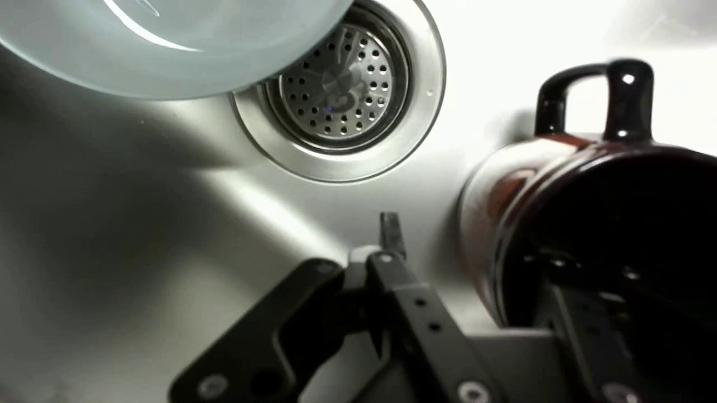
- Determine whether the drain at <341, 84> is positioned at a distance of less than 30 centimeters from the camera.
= yes
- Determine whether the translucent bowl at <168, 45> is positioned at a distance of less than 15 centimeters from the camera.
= no
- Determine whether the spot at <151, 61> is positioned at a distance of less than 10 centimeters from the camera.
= no
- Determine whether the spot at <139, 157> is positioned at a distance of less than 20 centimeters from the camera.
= no
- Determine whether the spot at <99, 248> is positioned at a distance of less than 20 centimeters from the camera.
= no
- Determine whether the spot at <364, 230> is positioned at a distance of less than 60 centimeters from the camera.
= yes
